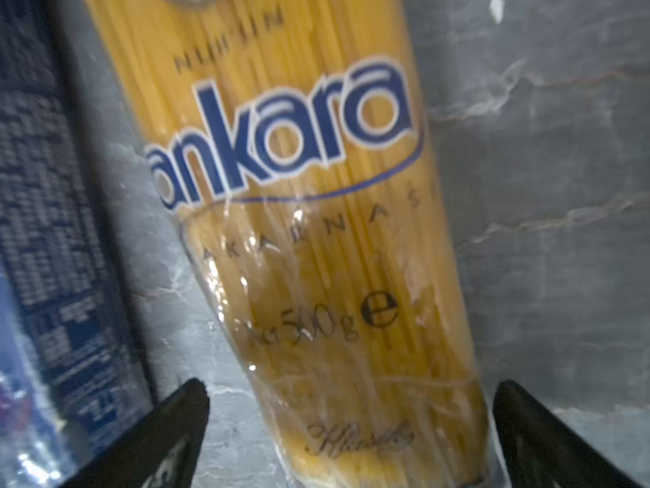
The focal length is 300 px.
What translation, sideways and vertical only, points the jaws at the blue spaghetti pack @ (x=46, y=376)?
left 4 inches, up 0 inches
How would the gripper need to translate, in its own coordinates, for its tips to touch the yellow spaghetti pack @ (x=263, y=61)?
left 1 inch, up 3 inches, forward 0 inches
